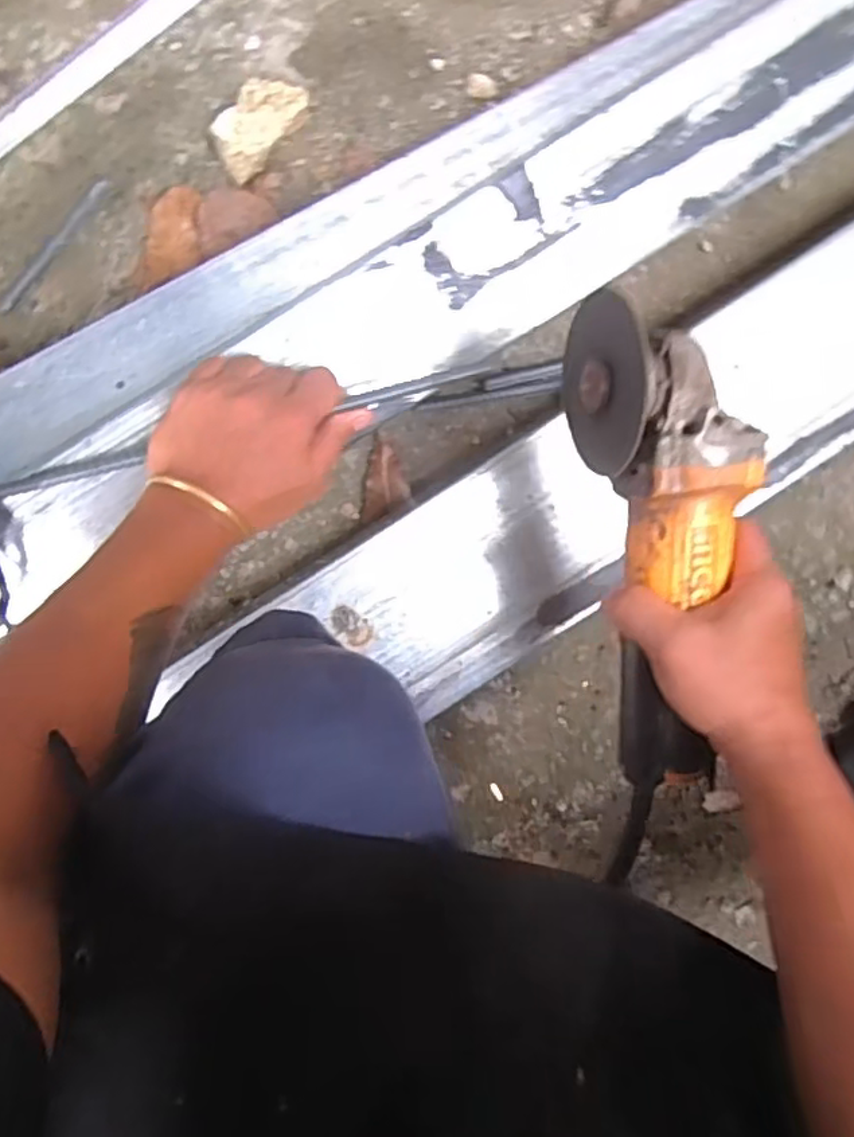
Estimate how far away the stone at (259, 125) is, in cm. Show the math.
Edges: (304, 87), (232, 181)
Actual span: about 9.1 cm
Span in pixels = sqrt((304 - 232)^2 + (181 - 87)^2) = 118 px
Focal length: about 760 px
Depth = focal length * actual span / span in pixels = 760 * 9.1 / 118 = 58.6 cm
